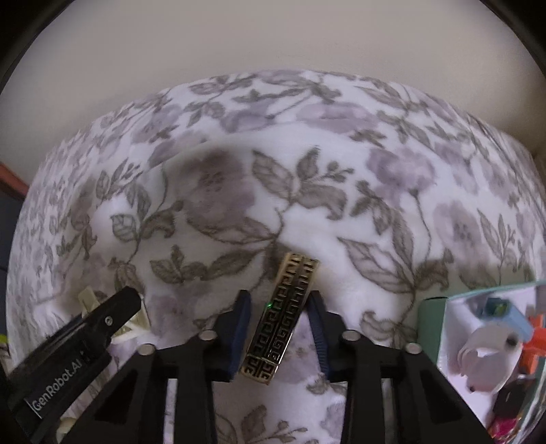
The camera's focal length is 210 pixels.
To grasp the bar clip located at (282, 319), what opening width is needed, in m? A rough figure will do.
0.02m
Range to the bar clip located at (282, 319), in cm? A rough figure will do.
11cm
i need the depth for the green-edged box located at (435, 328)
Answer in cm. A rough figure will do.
9cm
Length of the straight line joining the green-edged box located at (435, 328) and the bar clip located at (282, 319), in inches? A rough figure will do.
4in
